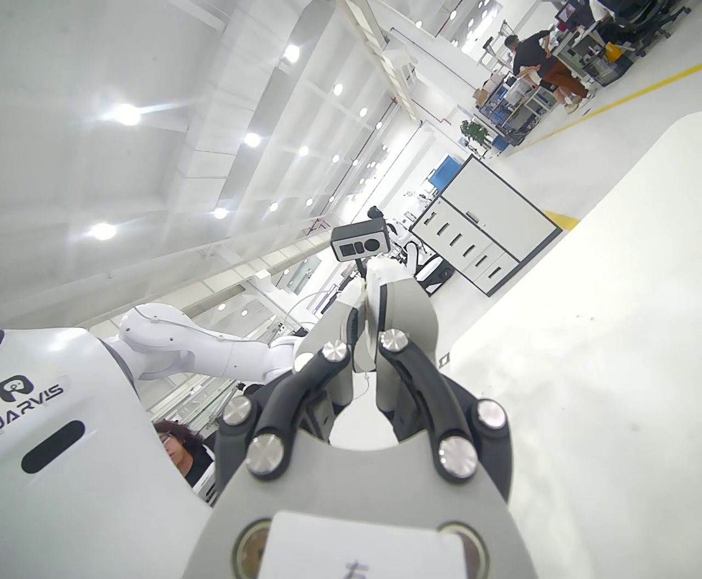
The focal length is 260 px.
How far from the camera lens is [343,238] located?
303mm

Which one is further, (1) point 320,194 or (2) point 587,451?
(1) point 320,194

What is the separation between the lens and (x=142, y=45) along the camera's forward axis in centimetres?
214.1

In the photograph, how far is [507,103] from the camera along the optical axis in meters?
4.655

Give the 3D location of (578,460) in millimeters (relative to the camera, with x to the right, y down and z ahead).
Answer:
(198, 166, 218)

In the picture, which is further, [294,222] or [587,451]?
[294,222]

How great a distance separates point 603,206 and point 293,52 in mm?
4428

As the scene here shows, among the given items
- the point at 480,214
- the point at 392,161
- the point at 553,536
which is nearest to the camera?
the point at 553,536

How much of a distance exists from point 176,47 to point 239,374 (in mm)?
3488

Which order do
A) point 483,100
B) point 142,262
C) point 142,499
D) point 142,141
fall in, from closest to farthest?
point 142,499
point 142,141
point 142,262
point 483,100

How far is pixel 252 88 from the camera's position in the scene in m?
3.265

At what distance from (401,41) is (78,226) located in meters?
6.066

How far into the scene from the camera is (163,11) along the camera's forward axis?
6.858ft

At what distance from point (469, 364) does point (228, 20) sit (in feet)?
13.135

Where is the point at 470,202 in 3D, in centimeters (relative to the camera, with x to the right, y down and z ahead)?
(94.0, -61.4, 216.6)

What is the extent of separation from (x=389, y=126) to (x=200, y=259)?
5046mm

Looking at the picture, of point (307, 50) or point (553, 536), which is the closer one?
point (553, 536)

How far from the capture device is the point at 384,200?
630.7cm

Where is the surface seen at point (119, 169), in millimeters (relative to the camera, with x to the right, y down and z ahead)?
(-2644, -1182, 2672)

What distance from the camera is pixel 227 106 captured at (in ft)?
10.373

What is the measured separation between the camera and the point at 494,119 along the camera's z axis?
4.866 metres

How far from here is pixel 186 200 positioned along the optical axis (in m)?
3.538

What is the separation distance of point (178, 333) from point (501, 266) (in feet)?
7.882
